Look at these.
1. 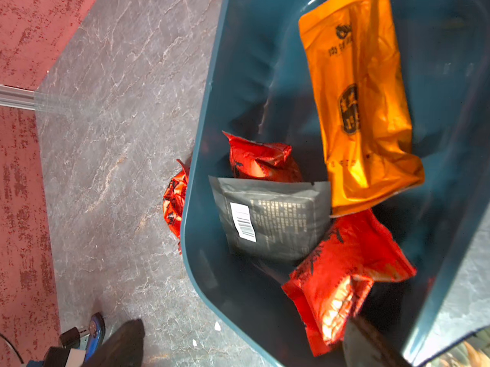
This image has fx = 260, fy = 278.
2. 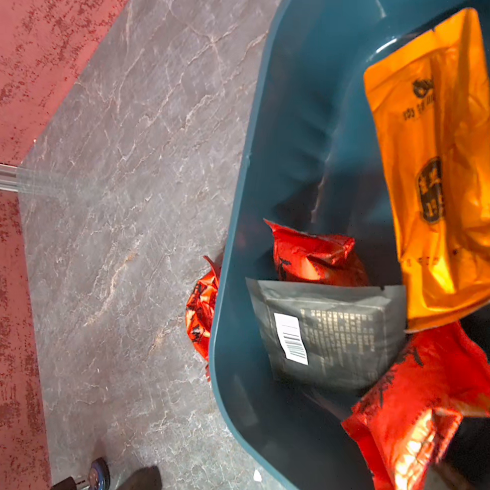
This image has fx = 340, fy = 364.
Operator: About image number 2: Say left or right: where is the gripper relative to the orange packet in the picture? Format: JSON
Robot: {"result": "left"}
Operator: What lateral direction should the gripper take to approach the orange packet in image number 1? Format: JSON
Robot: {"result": "right"}
